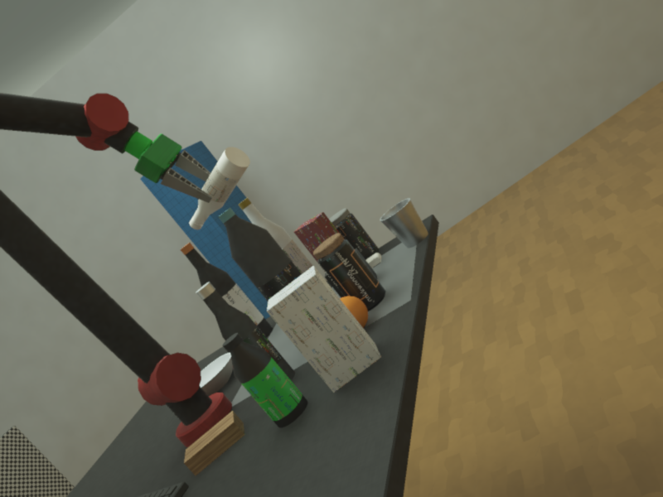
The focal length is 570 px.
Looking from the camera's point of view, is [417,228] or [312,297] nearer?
[312,297]

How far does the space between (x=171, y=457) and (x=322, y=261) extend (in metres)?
0.490

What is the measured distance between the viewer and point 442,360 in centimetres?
246.9

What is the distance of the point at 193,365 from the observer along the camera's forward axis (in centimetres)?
108.1

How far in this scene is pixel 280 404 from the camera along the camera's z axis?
0.862 metres

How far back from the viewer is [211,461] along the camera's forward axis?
0.945m

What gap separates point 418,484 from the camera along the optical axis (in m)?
1.865

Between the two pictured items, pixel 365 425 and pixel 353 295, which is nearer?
pixel 365 425

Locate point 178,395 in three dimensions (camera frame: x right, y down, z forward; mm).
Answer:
(-283, 272, 1046)

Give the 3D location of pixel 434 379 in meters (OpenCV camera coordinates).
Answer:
(0.433, 0.551, 2.372)

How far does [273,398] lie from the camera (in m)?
0.859

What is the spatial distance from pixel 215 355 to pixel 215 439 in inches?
27.29

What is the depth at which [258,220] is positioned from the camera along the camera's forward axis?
4.627 ft

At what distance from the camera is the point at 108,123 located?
46.56 inches

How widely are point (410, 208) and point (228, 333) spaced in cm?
47.9

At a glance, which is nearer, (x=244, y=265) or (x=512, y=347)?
(x=244, y=265)

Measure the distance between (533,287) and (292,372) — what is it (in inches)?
68.59
